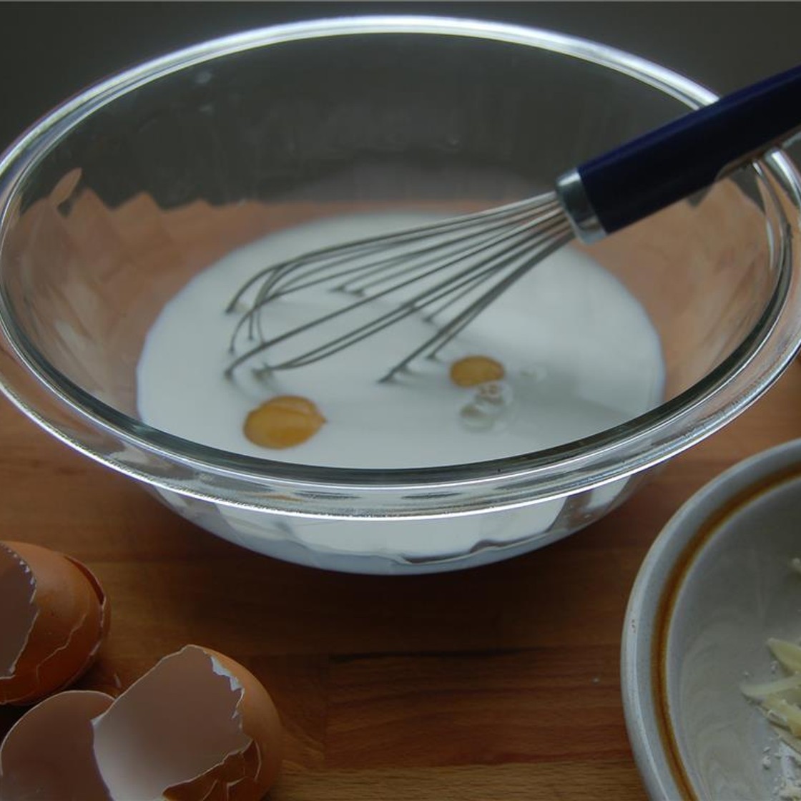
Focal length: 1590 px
From the lens, the whisk is about 18.1 in away.
Straight-line distance, the egg yolk seen at <283, 422> to the whisk seen at <563, 214>: 4.0 in.
